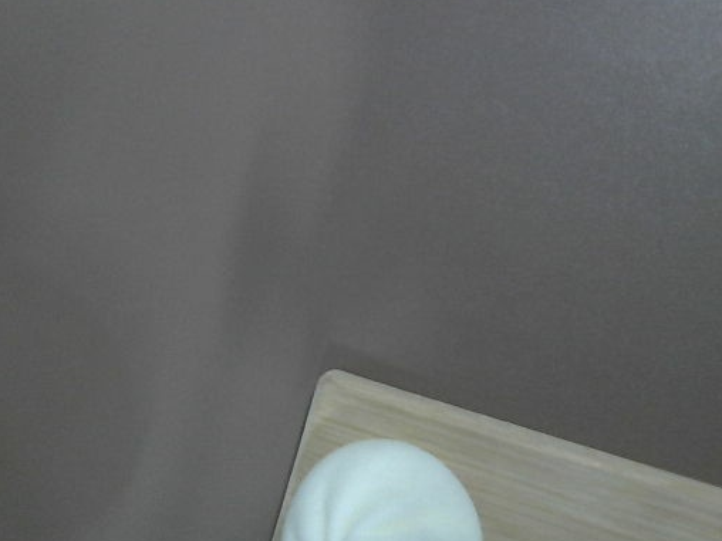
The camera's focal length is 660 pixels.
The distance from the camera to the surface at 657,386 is 8.7 inches.
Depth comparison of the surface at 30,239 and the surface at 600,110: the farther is the surface at 30,239.
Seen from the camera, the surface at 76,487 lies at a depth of 10.2 inches.
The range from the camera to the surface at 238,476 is 9.7 inches.
